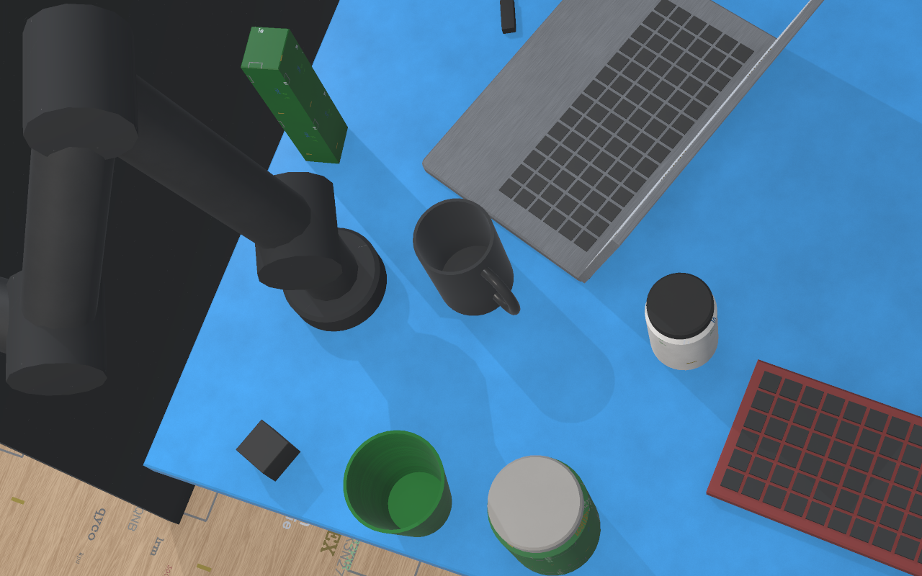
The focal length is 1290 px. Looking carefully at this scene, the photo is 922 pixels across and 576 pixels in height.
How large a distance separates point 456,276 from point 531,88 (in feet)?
0.852

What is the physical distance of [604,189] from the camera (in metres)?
1.250

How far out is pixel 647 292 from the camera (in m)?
1.219

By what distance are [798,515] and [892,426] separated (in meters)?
0.113

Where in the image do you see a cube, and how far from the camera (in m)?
[268, 451], 1.198 m

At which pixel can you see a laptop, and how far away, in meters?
(601, 119), 1.278 meters

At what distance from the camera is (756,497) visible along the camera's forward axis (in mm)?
1116

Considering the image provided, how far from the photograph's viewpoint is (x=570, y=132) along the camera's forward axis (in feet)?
4.200

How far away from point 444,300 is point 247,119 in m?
0.812

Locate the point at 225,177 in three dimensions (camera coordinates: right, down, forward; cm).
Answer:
(-18.4, -8.6, 101.2)

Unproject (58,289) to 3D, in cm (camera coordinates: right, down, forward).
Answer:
(-30.0, 0.1, 96.7)

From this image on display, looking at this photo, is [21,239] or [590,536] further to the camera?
[21,239]

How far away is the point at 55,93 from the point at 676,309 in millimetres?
534

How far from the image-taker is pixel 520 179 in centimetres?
127.2

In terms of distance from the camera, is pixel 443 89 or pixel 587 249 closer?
pixel 587 249

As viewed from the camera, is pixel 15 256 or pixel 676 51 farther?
pixel 15 256

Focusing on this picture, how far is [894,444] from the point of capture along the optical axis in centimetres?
110.8

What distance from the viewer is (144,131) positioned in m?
0.925

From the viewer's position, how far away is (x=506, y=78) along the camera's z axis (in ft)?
4.319
